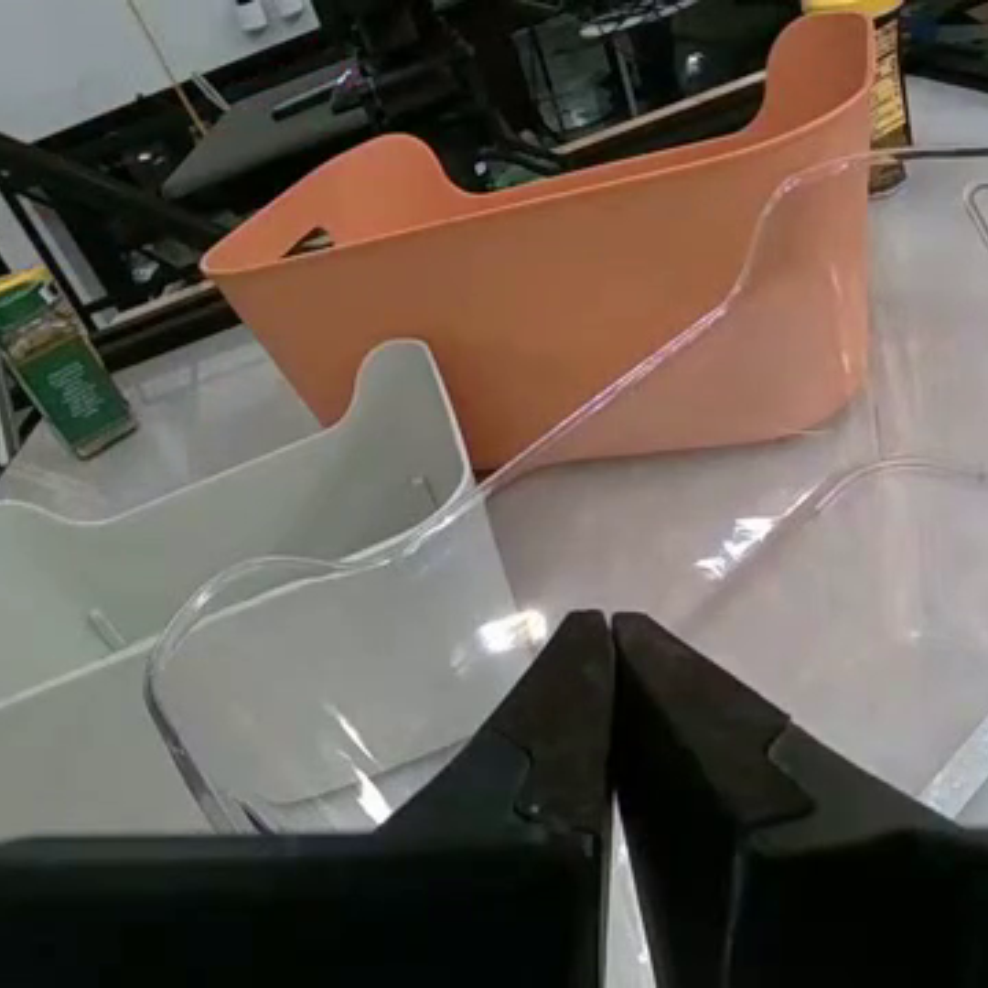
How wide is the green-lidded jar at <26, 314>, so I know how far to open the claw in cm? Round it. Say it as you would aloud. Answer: Five centimetres.
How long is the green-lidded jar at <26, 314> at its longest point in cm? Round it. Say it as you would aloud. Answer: Twelve centimetres.
